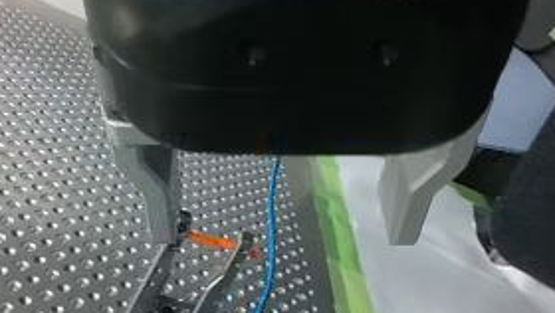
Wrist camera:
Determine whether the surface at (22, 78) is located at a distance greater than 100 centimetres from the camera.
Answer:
No.
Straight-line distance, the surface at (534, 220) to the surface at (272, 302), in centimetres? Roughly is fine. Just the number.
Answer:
49
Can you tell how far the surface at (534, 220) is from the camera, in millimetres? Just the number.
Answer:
819
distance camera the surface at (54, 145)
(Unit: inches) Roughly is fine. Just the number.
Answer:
20
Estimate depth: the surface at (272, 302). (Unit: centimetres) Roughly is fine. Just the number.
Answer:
48
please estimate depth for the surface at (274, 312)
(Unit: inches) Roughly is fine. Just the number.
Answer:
18
